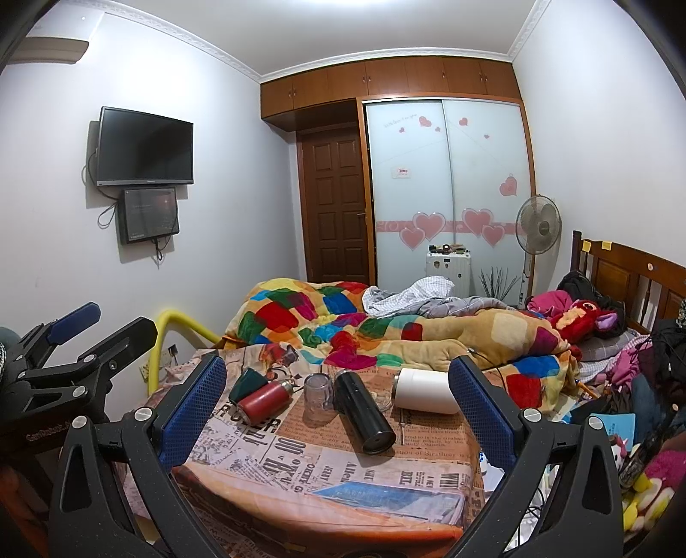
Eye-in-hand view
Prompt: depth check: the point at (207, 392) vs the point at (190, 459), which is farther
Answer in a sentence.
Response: Depth comparison of the point at (207, 392) and the point at (190, 459): the farther is the point at (190, 459).

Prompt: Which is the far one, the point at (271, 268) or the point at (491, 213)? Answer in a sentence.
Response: From the camera's viewpoint, the farther of the point at (271, 268) and the point at (491, 213) is the point at (271, 268).

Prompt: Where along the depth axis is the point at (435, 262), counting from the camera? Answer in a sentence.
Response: The point at (435, 262) appears at a camera distance of 1.91 m.

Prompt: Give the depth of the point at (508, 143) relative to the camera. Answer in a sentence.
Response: The point at (508, 143) lies at roughly 1.72 m from the camera.

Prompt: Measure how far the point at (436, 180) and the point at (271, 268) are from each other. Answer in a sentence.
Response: The distance separating the point at (436, 180) and the point at (271, 268) is roughly 1.81 m.

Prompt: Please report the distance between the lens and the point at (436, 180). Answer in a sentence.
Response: In camera coordinates, the point at (436, 180) has a depth of 2.05 m.

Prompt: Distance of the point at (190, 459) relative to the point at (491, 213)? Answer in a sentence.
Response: The distance separating the point at (491, 213) and the point at (190, 459) is roughly 2.47 m.

